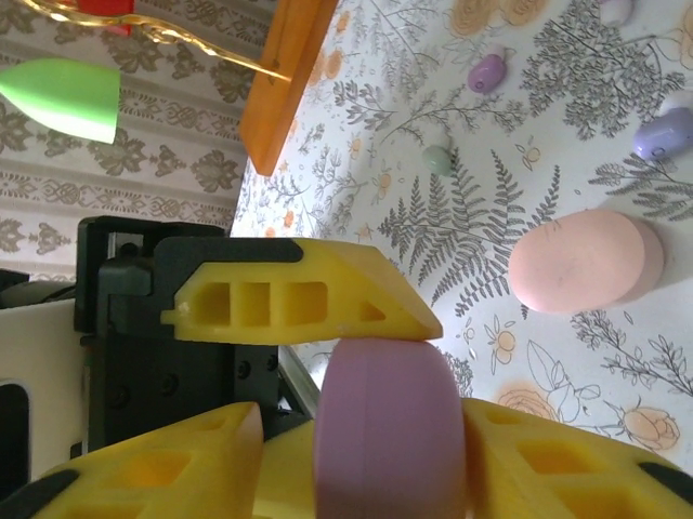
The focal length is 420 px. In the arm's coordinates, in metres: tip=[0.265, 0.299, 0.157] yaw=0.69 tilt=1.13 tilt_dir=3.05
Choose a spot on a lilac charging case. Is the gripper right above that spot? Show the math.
Lilac charging case: pixel (390, 406)
Where the gripper would land: (646, 390)
Offset right in the image ≈ 0.019 m, after correcting for the viewing angle (in raw pixels, the point is left of the landing spot)
Offset up in the image ≈ 0.005 m, after correcting for the viewing angle (in raw pixels, the point is below the landing spot)
Image right, in the arm's axes = (cos(yaw), sin(yaw)) = (cos(0.69), sin(0.69)) = (0.771, 0.637)
Image up, in the arm's axes = (-sin(yaw), cos(yaw)) = (-0.637, 0.771)
Move = offset right × image right + offset up × image up = 0.019 × (0.771, 0.637) + 0.005 × (-0.637, 0.771) = (0.011, 0.016) m
New position = tip + move = (0.265, 0.299) + (0.011, 0.016) = (0.276, 0.315) m
Length of the move = √(0.011² + 0.016²) = 0.019 m
Lined up (within 0.02 m)? 0.019 < 0.02, so yes
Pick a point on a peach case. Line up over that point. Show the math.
Peach case: pixel (584, 260)
Where the gripper would land: (646, 390)
Offset right in the image ≈ -0.003 m
Offset up in the image ≈ 0.052 m
Image right, in the arm's axes = (cos(yaw), sin(yaw)) = (cos(0.69), sin(0.69)) = (0.771, 0.637)
Image up, in the arm's axes = (-sin(yaw), cos(yaw)) = (-0.637, 0.771)
Move = offset right × image right + offset up × image up = -0.003 × (0.771, 0.637) + 0.052 × (-0.637, 0.771) = (-0.035, 0.038) m
New position = tip + move = (0.265, 0.299) + (-0.035, 0.038) = (0.230, 0.337) m
Length of the move = √((-0.035)² + 0.038²) = 0.052 m
Lined up before the move (within 0.02 m)? 0.052 ≥ 0.02, so no
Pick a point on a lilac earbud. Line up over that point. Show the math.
Lilac earbud: pixel (666, 135)
Where the gripper would land: (646, 390)
Offset right in the image ≈ 0.031 m
Offset up in the image ≈ 0.095 m
Image right, in the arm's axes = (cos(yaw), sin(yaw)) = (cos(0.69), sin(0.69)) = (0.771, 0.637)
Image up, in the arm's axes = (-sin(yaw), cos(yaw)) = (-0.637, 0.771)
Move = offset right × image right + offset up × image up = 0.031 × (0.771, 0.637) + 0.095 × (-0.637, 0.771) = (-0.037, 0.093) m
New position = tip + move = (0.265, 0.299) + (-0.037, 0.093) = (0.228, 0.392) m
Length of the move = √((-0.037)² + 0.093²) = 0.100 m
Lined up before the move (within 0.02 m)? 0.100 ≥ 0.02, so no
